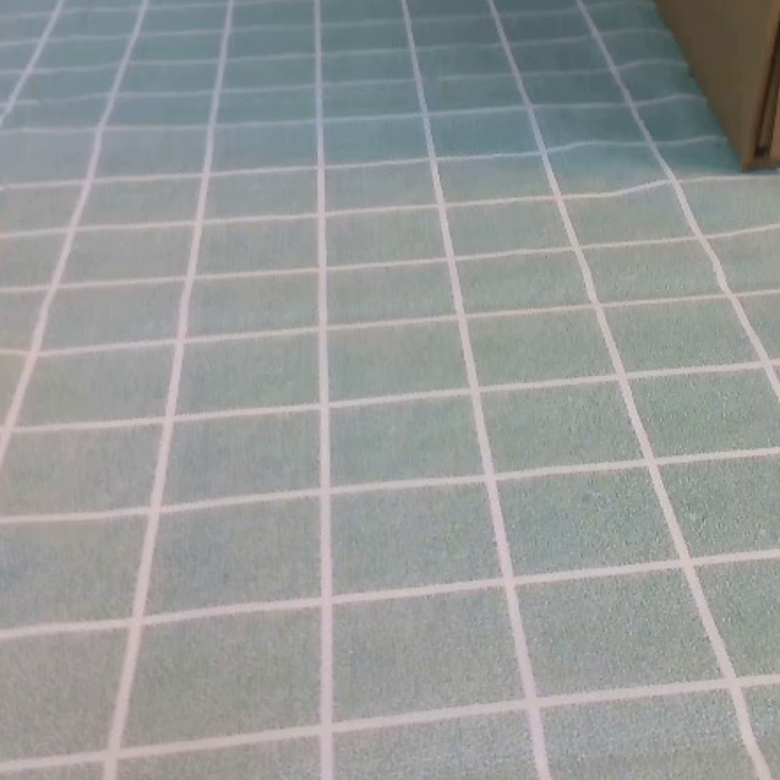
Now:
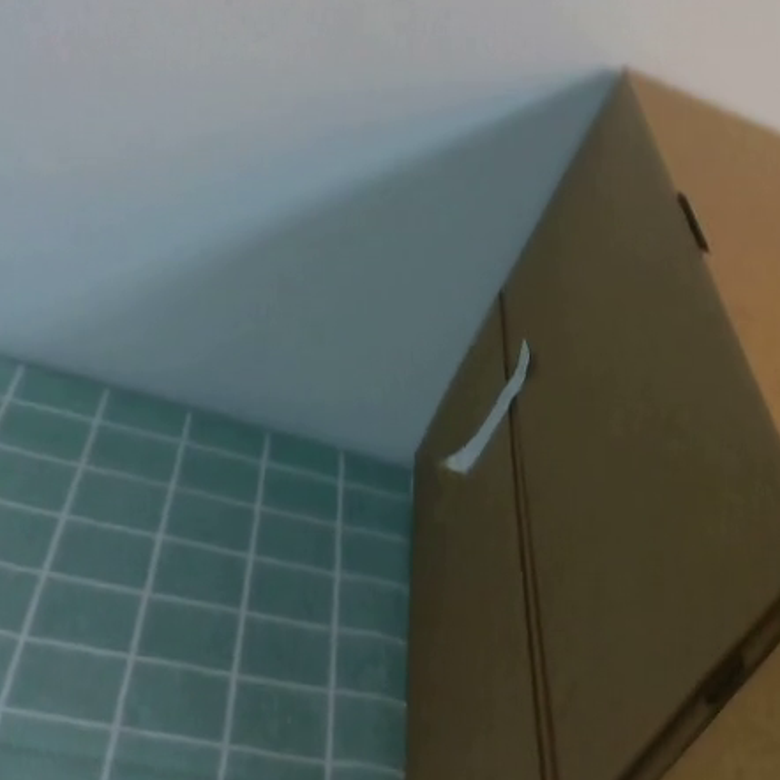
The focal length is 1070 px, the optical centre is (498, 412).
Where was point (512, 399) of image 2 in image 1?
out of view
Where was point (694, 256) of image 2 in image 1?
out of view
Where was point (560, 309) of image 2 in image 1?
out of view
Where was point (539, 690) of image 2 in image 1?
out of view
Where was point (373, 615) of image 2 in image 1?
out of view
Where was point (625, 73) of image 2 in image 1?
out of view
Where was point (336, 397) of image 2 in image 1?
out of view
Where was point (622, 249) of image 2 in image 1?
out of view
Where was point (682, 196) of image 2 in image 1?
out of view
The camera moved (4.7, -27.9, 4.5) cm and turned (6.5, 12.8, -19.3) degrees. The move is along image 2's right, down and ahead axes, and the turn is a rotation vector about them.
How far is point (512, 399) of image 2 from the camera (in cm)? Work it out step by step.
Match in image 1: out of view, so can't triangulate
Estimated depth ≈ 49.1 cm
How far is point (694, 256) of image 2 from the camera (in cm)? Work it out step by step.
Match in image 1: out of view, so can't triangulate
Estimated depth ≈ 35.2 cm
